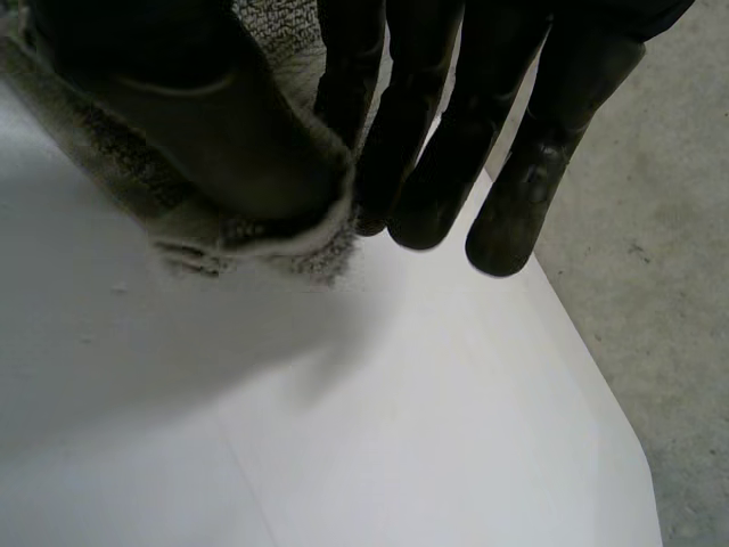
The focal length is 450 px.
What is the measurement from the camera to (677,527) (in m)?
0.562

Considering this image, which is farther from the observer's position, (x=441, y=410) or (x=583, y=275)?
(x=583, y=275)

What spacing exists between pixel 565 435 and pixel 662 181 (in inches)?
14.05

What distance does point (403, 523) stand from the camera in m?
0.148

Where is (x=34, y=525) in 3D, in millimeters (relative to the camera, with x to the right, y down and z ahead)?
(-58, 46, 79)

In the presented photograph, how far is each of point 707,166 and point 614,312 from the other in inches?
7.57

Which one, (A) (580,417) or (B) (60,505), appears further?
(A) (580,417)

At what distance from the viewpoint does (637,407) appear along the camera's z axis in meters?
0.563

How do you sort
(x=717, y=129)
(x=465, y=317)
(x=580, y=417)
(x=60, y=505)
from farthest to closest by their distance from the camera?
(x=717, y=129)
(x=580, y=417)
(x=465, y=317)
(x=60, y=505)

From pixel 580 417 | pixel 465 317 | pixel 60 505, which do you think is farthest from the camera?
pixel 580 417

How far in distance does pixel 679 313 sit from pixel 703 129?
210 millimetres

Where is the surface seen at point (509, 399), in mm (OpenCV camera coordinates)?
(89, 77, 266)

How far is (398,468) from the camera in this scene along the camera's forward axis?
0.519 feet

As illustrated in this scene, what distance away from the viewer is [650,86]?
1.654ft

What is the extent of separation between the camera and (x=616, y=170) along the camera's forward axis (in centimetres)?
53.3

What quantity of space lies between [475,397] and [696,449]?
1.611ft

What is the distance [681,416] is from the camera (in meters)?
0.541

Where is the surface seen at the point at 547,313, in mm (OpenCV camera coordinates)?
(197, 47, 472)

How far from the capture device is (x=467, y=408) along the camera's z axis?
217 mm

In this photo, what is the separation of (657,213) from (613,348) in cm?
17.3

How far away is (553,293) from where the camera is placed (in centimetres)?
56.9

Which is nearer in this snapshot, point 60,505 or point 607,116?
point 60,505
